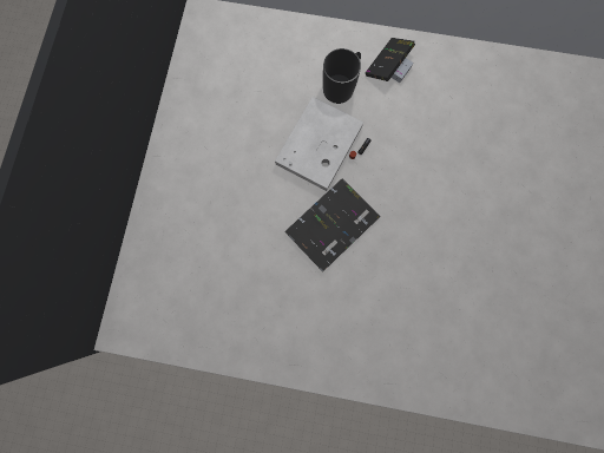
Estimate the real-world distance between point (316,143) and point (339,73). 0.231 m
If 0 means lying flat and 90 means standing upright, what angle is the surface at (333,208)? 0 deg
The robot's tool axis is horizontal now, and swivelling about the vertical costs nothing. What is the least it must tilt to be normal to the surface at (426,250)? 90 deg
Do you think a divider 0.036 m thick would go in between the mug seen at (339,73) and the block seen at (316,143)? no
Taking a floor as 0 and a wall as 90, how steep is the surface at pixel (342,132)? 0 deg
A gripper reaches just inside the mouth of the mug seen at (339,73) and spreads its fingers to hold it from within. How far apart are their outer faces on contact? 0.093 m
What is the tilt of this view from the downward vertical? 9 deg
